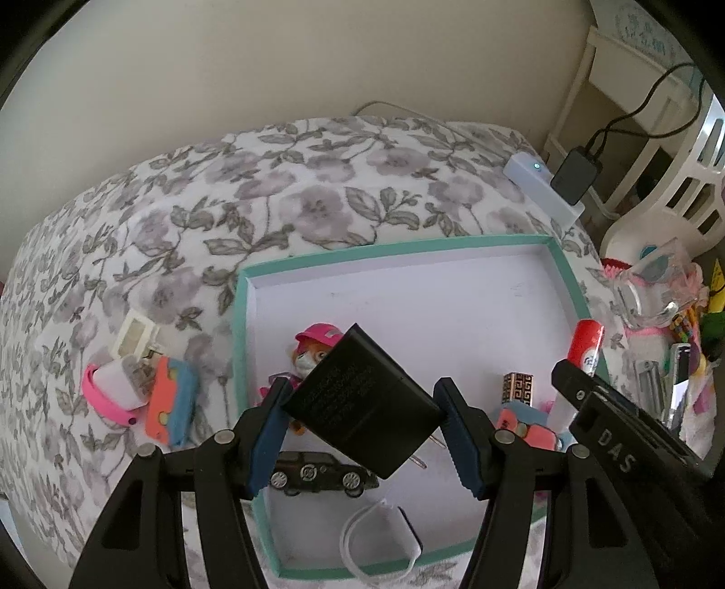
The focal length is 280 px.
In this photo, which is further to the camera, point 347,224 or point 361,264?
point 347,224

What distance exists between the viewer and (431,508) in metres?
0.158

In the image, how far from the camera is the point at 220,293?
0.222 m

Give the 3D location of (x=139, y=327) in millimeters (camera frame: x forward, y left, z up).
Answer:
(188, 195, -14)

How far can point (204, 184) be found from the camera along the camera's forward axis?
0.284 metres

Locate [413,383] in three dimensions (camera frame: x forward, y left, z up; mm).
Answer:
(97, -19, -26)

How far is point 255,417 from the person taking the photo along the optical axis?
0.086m

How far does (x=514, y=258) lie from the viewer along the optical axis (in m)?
0.241

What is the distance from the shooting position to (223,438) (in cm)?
7.3

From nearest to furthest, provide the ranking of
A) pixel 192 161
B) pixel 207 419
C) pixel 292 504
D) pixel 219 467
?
1. pixel 219 467
2. pixel 292 504
3. pixel 207 419
4. pixel 192 161

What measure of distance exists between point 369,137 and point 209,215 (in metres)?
0.222

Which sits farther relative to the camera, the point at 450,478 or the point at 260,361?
the point at 260,361

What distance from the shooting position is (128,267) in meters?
0.237

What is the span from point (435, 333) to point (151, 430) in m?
0.240

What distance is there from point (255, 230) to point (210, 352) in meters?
0.124

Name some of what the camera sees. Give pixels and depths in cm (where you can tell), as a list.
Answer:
- teal-rimmed white tray (394, 247): 21.3 cm
- white block (116, 390)
- patterned block (519, 388): 17.7 cm
- black plug adapter (363, 401): 9.5 cm
- orange-blue toy (170, 403): 16.8 cm
- white ring (379, 542)

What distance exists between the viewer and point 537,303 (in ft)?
0.732

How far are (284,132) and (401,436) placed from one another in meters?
0.397
